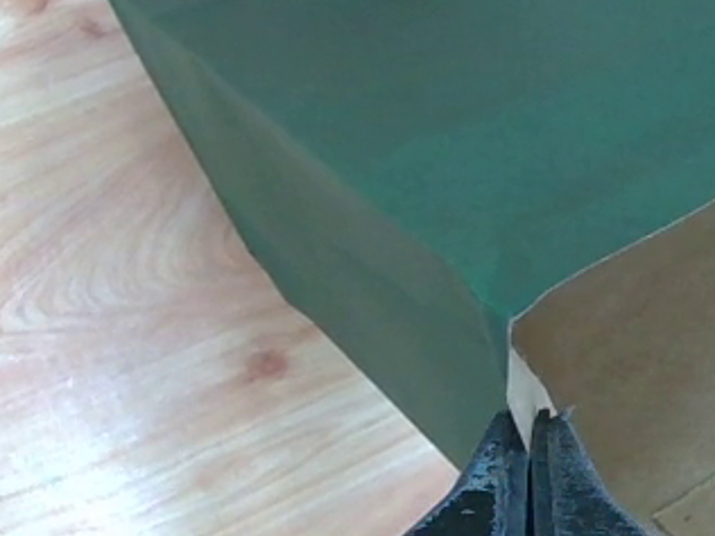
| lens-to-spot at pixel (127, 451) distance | 39.3cm. |
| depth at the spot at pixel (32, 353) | 39.0cm. |
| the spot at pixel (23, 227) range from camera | 39.0cm. |
